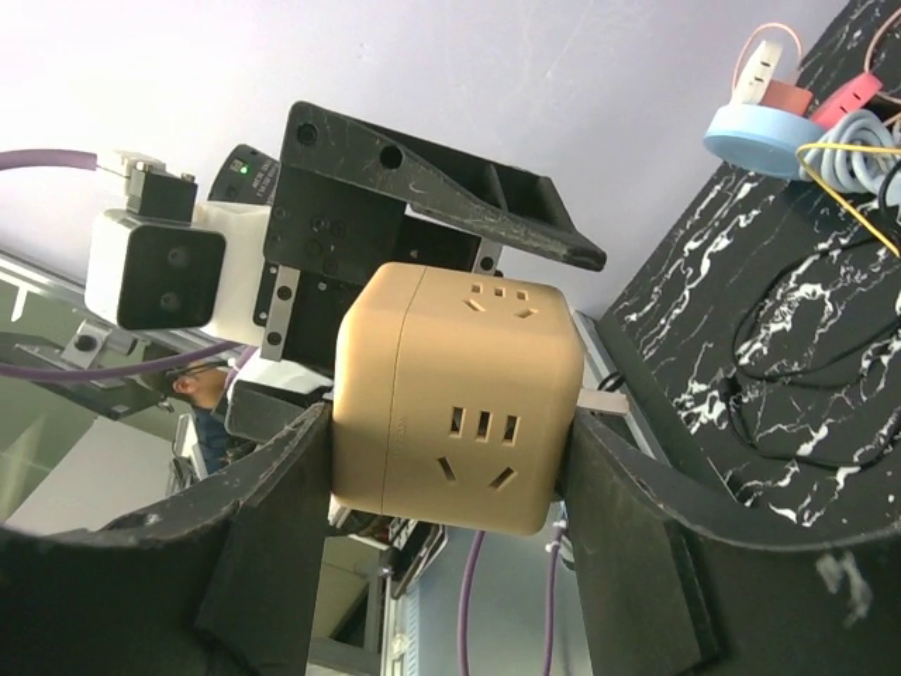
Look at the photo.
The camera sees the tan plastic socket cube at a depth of 12.3 cm.
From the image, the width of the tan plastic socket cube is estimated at 5.6 cm.
